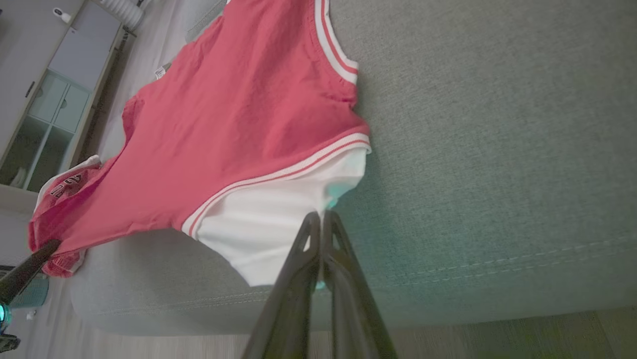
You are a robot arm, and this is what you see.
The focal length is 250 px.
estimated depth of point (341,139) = 17 centimeters.
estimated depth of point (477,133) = 15 centimeters.
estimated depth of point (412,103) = 17 centimeters.
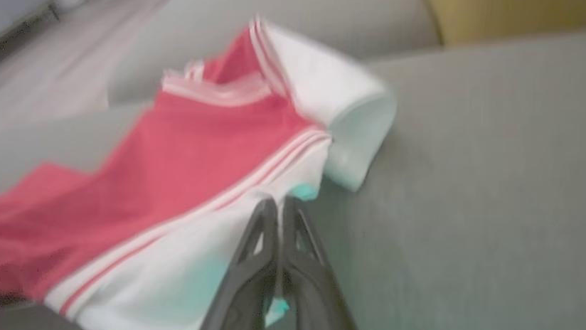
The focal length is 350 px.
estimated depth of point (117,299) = 14 centimeters.
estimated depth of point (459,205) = 19 centimeters.
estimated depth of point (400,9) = 52 centimeters.
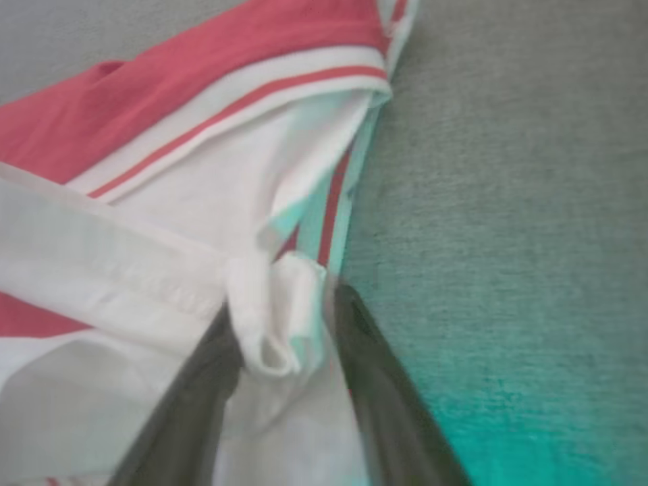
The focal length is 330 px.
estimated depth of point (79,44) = 17 centimeters.
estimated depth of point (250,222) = 10 centimeters.
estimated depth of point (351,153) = 11 centimeters.
